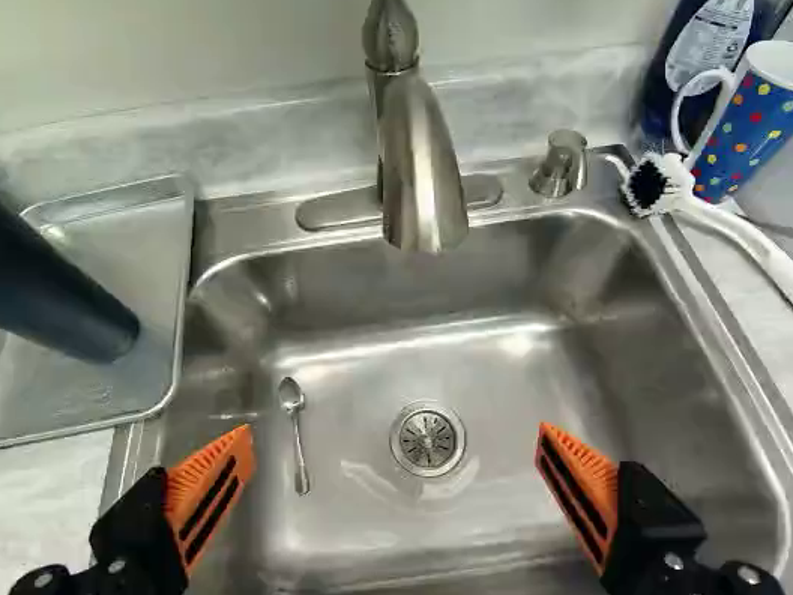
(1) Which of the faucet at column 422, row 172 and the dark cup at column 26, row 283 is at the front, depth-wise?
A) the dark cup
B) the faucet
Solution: B) the faucet
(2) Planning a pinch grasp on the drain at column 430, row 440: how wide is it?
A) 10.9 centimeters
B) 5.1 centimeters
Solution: A) 10.9 centimeters
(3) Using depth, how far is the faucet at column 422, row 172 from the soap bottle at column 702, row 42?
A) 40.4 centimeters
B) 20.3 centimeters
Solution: A) 40.4 centimeters
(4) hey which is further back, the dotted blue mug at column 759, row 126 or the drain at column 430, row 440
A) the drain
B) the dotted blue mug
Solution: A) the drain
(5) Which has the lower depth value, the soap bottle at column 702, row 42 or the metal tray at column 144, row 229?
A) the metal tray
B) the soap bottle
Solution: B) the soap bottle
